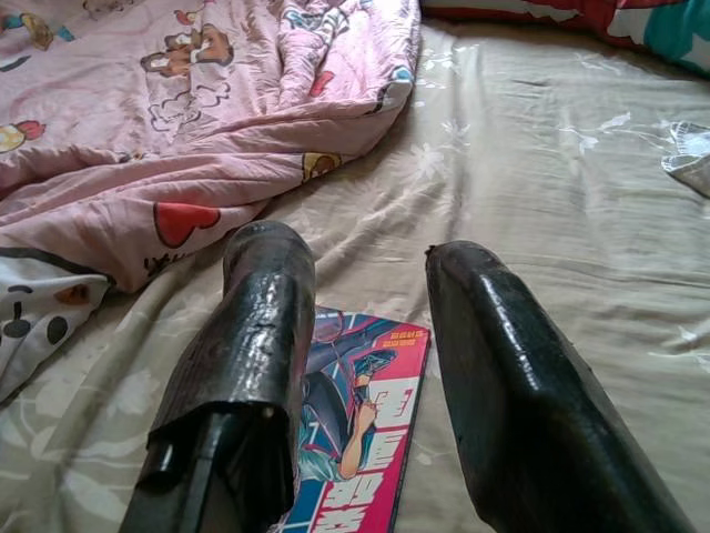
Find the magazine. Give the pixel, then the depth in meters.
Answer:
(356, 443), 0.340 meters

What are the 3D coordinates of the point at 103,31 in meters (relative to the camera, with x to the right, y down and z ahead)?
(-0.494, -0.454, 0.866)

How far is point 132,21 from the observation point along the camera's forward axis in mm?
902

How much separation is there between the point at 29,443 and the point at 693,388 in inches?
21.62

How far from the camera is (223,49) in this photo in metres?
0.82

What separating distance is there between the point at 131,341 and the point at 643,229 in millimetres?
568

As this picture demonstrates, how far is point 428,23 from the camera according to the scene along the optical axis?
3.035ft

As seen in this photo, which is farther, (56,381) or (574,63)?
(574,63)

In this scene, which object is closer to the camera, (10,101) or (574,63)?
(10,101)

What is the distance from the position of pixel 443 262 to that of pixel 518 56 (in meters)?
0.87

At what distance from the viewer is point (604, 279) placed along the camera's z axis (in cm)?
46.6

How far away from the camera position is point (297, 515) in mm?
306

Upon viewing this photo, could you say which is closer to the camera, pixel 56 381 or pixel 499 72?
pixel 56 381

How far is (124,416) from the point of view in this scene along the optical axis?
36.9cm

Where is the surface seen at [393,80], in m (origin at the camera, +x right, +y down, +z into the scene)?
(0.056, -0.263, 0.639)

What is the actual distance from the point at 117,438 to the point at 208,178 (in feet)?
0.90

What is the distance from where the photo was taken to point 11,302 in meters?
0.39

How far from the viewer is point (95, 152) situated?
1.723 ft
